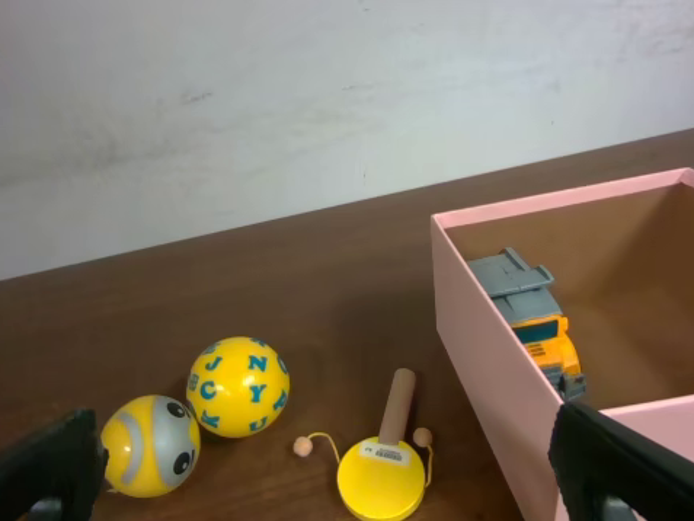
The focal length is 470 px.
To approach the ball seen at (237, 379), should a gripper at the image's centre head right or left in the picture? left
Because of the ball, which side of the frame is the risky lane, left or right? left
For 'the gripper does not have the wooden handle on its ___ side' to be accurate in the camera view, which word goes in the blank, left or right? left
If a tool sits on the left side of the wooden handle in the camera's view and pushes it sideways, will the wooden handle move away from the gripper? yes
